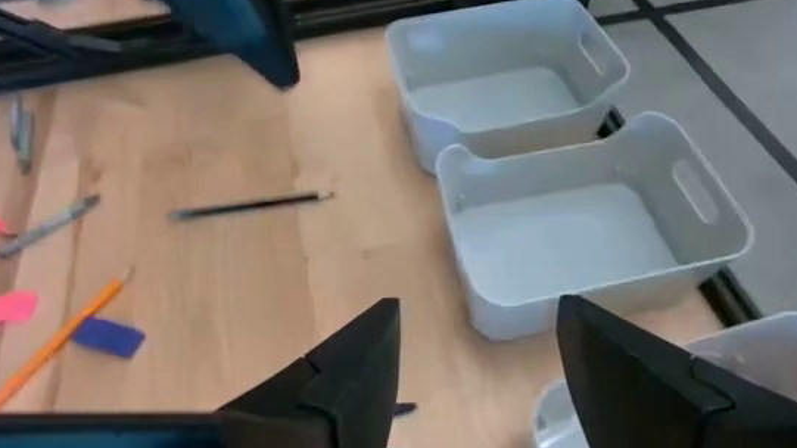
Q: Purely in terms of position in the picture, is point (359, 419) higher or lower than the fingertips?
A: lower
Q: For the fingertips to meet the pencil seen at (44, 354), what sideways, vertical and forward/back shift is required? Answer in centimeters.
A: left 29.9; down 15.2; forward 20.1
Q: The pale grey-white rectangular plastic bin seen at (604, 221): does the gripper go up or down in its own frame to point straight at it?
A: down
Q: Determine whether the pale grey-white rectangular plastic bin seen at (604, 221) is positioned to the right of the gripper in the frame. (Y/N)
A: Y
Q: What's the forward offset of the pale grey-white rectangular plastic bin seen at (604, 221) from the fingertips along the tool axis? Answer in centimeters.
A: 29.4
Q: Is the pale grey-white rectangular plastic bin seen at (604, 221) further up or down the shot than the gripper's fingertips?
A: up
